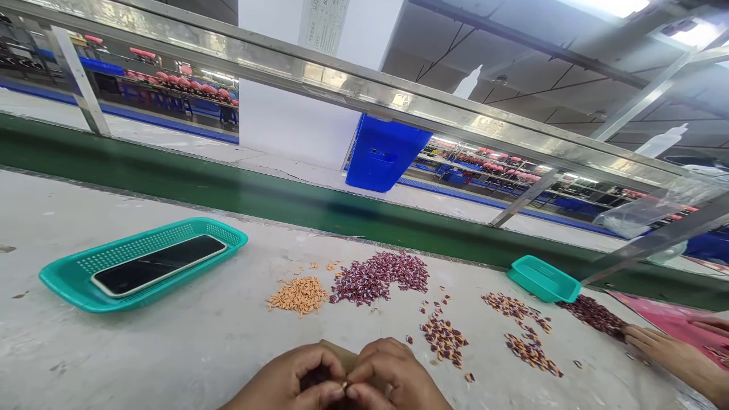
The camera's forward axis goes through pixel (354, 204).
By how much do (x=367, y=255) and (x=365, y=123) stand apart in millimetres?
709

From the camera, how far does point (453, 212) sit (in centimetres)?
106.9

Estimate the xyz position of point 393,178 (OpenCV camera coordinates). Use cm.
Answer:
(21.4, -19.4, 100.4)

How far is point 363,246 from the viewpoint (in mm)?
532

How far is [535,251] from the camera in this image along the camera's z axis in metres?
0.891

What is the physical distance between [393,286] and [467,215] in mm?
898

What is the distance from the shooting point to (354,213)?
0.713 meters

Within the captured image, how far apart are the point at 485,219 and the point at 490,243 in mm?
345

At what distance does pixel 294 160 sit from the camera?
1.202 m

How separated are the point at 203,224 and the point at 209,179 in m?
0.435

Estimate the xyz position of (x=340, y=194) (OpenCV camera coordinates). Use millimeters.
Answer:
(-67, -62, 857)

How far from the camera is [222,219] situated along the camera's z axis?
0.494 metres

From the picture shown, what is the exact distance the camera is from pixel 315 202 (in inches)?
28.11

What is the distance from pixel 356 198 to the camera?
2.816 ft

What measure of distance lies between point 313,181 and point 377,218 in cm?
43.0

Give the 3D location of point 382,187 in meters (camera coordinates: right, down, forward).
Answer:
(0.159, -0.130, 1.045)

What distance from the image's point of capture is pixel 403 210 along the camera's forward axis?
0.893 m

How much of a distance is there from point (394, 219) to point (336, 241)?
344mm

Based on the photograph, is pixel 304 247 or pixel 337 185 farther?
pixel 337 185
